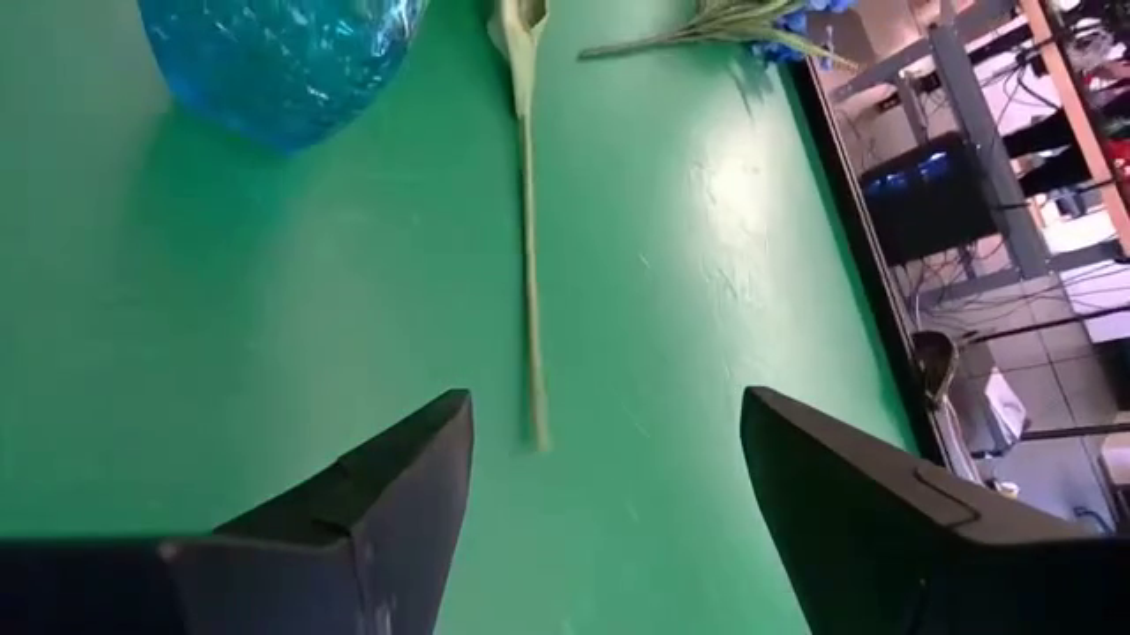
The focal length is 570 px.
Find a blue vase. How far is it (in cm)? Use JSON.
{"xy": [281, 64], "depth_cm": 15.7}
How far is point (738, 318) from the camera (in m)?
0.381
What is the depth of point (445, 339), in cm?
24.2
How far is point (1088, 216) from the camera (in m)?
2.728
